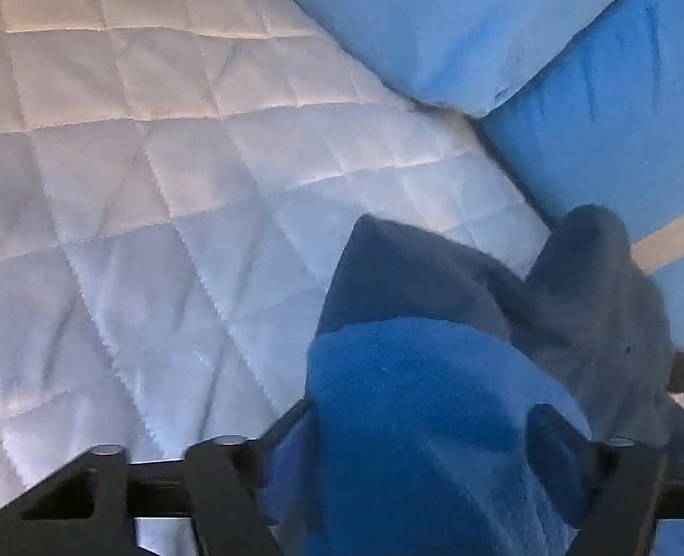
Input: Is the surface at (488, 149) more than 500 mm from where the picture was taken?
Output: No
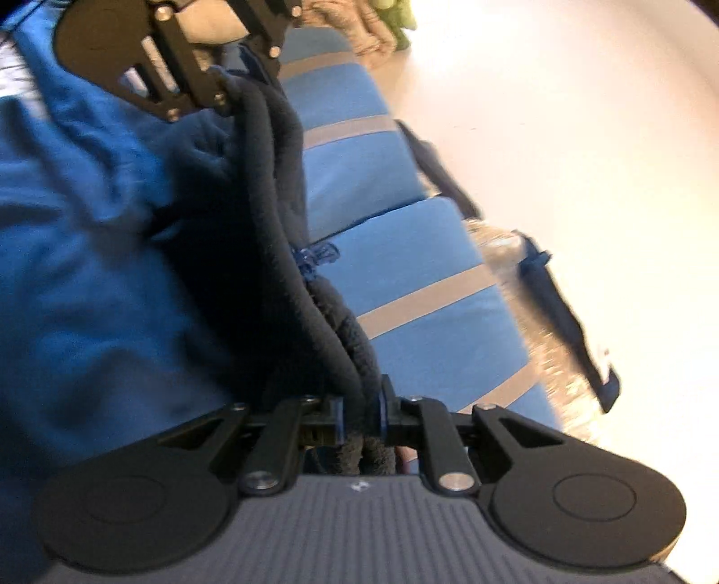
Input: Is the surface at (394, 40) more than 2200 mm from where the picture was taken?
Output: No
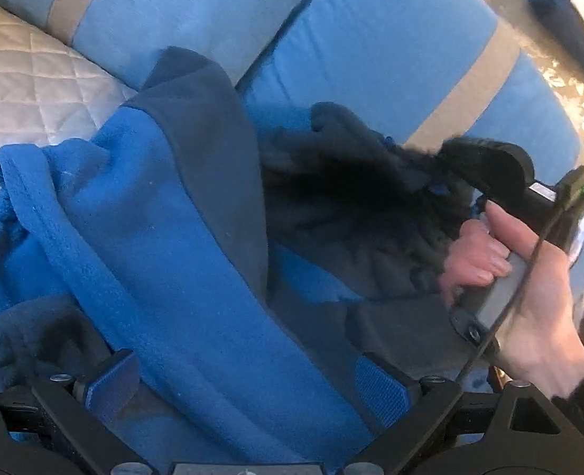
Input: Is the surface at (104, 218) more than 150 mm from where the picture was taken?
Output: Yes
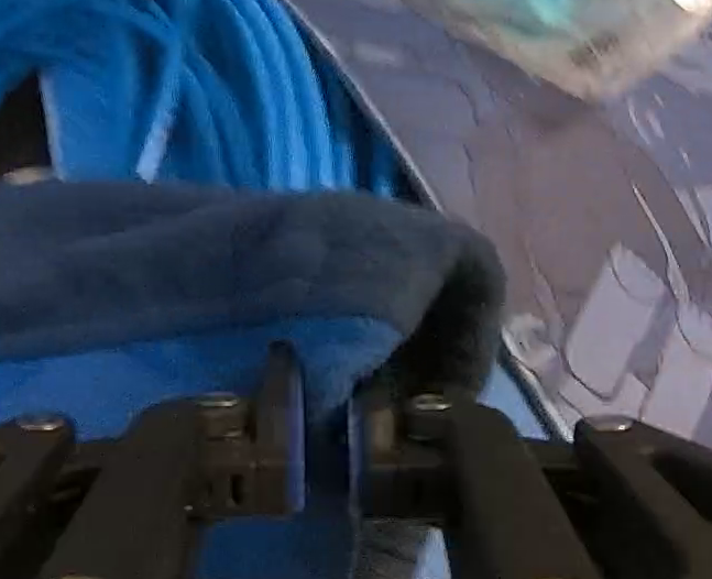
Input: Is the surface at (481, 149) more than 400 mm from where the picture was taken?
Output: No
